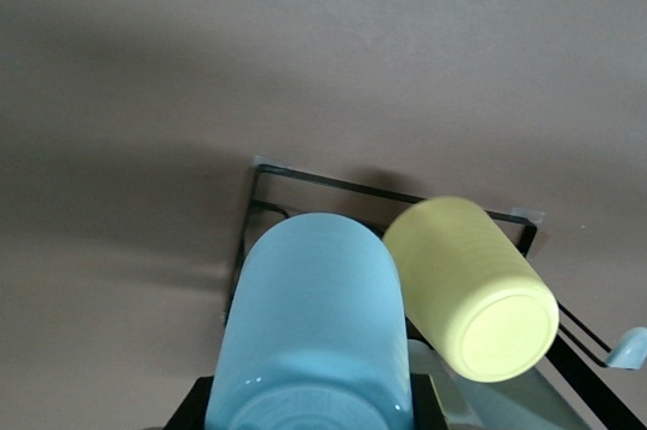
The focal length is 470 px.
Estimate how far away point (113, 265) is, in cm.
33.3
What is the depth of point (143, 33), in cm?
27.7
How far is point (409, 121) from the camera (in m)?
0.335
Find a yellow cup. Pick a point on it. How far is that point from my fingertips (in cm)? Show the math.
Where the fingertips would meet: at (315, 396), depth ~ 16.4 cm
Yellow cup: at (472, 286), depth ~ 23.7 cm
Forward = object depth - fingertip depth = 23.7 - 16.4 = 7.3 cm
Right of the fingertips ~ 7.5 cm
Down from the fingertips ~ -2.8 cm
Straight-line distance = sqrt(forward**2 + right**2 + down**2) = sqrt(7.3**2 + 7.5**2 + (-2.8)**2) = 10.8 cm
